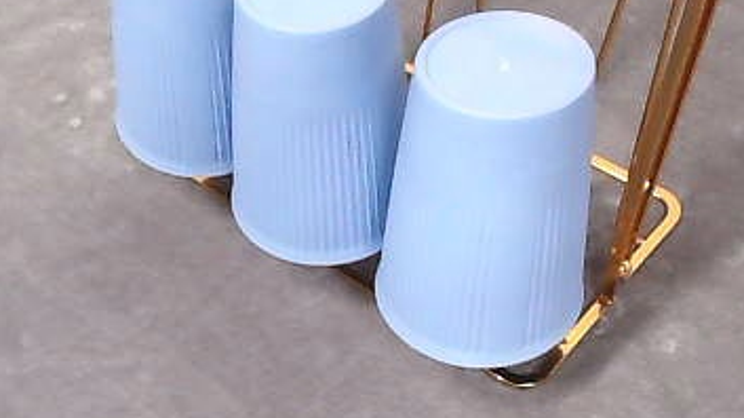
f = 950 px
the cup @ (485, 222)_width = 6.3 cm.
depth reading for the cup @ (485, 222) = 30.6 cm.
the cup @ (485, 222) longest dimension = 12.4 cm.
